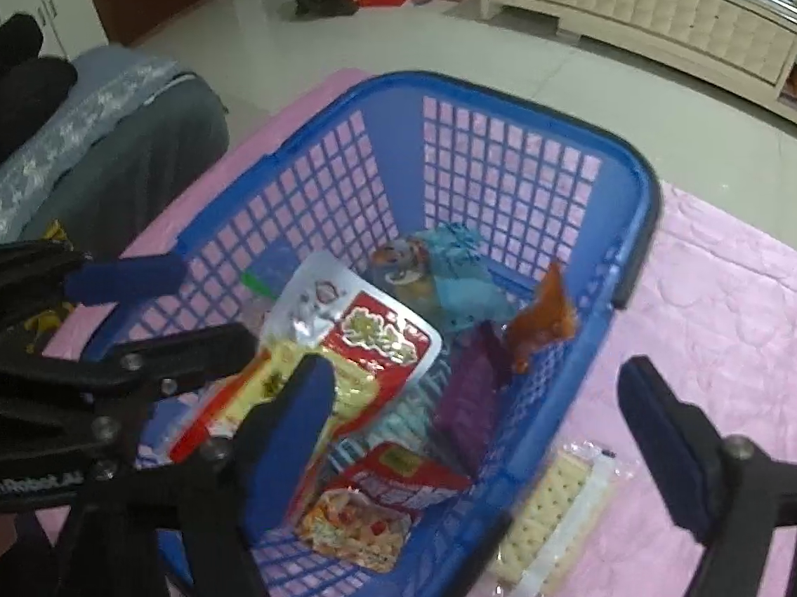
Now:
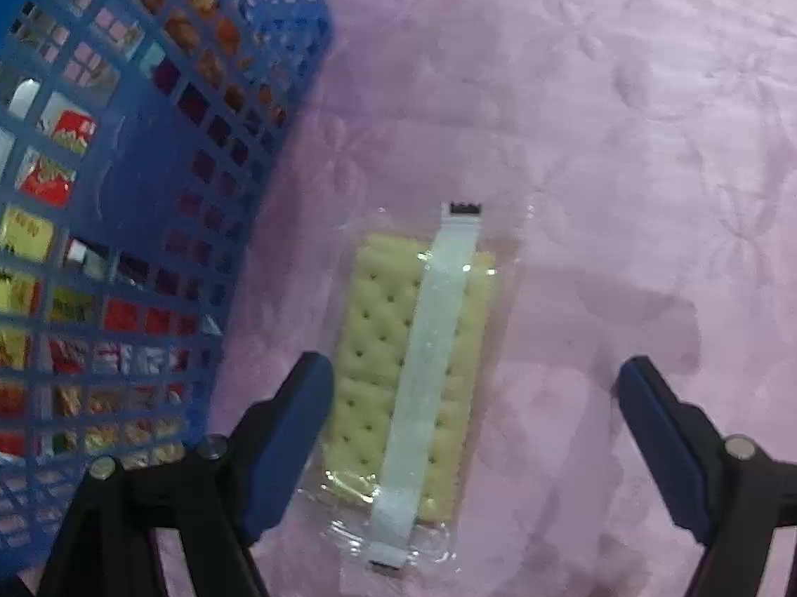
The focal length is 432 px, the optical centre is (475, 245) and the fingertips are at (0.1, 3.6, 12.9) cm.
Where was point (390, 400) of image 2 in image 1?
[547, 533]
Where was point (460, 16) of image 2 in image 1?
[638, 339]
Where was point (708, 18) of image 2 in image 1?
[767, 365]
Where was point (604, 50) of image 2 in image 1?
[708, 383]
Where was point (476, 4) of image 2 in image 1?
[648, 332]
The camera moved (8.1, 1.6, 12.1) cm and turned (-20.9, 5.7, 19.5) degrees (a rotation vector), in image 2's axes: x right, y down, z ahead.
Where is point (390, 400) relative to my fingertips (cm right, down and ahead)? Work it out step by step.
Same point in image 1: (547, 533)
Lens distortion: too large to triangulate
Depth by eye ≈ 10.7 cm
Right of the camera ≈ -2.2 cm
Down from the camera ≈ 4.1 cm
Offset = (right, down, depth) - fingertips = (-2.2, 4.1, 10.7) - (0.1, 3.6, 12.9) = (-2.3, 0.5, -2.2) cm
Between the fingers? maybe
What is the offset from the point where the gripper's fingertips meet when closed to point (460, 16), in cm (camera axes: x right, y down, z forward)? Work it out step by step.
Same point in image 1: (638, 339)
Lens distortion: too large to triangulate
Depth by eye ≈ 14.5 cm
Right of the camera ≈ -0.6 cm
Down from the camera ≈ -8.6 cm
Offset = (right, down, depth) - fingertips = (-0.6, -8.6, 14.5) - (0.1, 3.6, 12.9) = (-0.7, -12.2, 1.6) cm
Between the fingers? no
